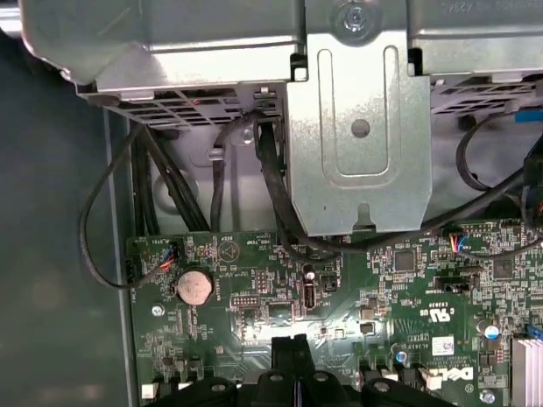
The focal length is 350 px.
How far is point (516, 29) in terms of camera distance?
0.376 ft

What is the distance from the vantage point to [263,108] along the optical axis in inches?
6.22

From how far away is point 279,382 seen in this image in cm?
10.3

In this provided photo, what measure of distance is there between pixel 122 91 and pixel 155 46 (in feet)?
0.06

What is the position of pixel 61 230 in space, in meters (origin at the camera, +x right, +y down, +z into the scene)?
(-0.090, 0.012, 0.147)

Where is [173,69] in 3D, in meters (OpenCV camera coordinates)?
(-0.033, -0.046, 0.118)

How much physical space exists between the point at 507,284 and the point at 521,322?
2.5 centimetres

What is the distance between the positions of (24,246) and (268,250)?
11.8 cm

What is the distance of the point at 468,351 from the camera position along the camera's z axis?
8.08 inches

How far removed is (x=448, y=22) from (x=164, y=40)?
9.5cm

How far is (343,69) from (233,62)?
3.7 cm

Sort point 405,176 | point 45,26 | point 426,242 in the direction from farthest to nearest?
point 426,242 > point 405,176 > point 45,26

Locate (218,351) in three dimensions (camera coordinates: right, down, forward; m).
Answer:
(-0.032, 0.088, 0.206)

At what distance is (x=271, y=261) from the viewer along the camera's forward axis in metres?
0.20

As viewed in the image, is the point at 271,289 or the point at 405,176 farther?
the point at 271,289

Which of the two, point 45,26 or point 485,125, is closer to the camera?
point 45,26

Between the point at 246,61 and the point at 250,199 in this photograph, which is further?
the point at 250,199

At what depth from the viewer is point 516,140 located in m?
0.21

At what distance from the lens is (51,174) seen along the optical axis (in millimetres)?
142

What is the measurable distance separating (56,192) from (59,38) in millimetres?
97

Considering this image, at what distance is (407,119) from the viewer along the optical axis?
0.381ft

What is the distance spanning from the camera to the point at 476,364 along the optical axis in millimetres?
206

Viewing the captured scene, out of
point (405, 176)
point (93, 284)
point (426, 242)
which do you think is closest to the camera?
point (405, 176)
